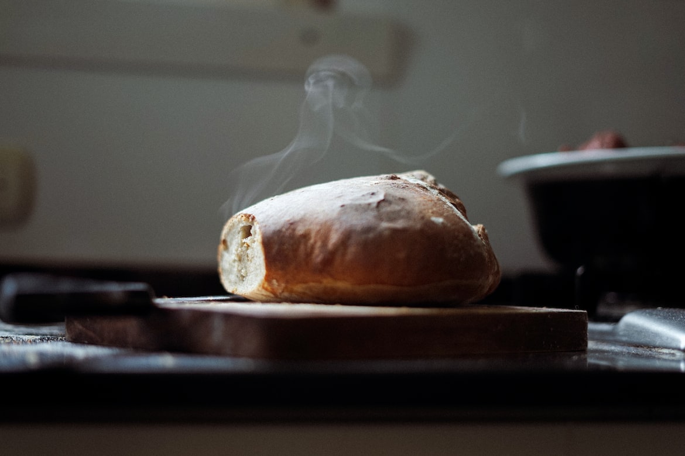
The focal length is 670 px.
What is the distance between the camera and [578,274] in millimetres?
996

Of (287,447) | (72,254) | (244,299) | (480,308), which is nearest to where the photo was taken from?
(287,447)

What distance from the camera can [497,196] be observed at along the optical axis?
5.39 feet

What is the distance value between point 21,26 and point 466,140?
105 centimetres

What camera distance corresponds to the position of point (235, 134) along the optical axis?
5.25 ft

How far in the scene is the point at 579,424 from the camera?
0.45 m

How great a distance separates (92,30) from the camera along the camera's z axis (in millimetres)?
1495

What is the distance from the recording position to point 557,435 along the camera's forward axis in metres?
0.45

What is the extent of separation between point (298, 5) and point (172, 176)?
494 millimetres

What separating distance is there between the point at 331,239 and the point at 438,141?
1068 mm

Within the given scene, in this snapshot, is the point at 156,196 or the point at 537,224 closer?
the point at 537,224

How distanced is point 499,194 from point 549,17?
0.46 meters

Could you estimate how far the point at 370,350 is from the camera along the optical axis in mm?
529

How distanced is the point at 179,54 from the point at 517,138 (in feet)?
2.72

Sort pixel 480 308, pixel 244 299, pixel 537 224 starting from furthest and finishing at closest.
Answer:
pixel 537 224 > pixel 244 299 > pixel 480 308

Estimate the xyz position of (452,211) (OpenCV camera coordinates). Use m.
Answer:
(0.11, -0.02, 0.68)

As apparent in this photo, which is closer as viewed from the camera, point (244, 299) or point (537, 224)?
point (244, 299)

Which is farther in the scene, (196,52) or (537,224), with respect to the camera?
(196,52)

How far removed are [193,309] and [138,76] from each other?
3.77 ft

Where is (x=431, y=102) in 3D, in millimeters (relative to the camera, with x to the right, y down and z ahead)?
(215, -306, 1630)

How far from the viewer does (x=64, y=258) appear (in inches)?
59.8

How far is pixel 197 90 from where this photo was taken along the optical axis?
1586mm

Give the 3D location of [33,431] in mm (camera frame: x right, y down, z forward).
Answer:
(-194, 128, 422)
